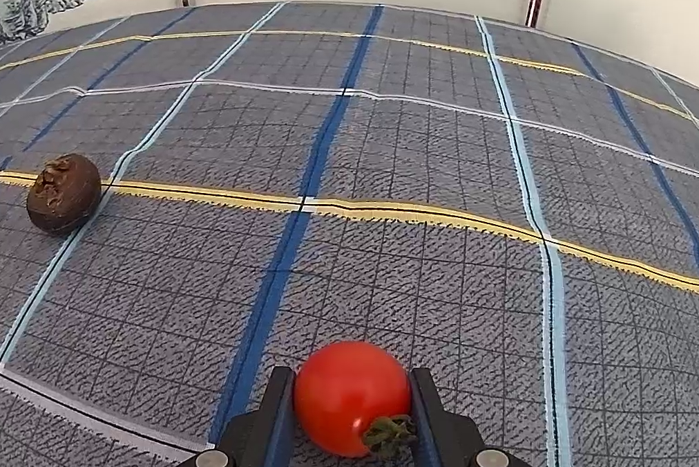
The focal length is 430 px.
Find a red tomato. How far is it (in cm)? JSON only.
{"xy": [351, 407], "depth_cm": 9.8}
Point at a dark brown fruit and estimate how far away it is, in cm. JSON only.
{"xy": [64, 193], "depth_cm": 16.0}
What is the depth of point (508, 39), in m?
0.334
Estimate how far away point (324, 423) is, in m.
0.099
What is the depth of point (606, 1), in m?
0.391
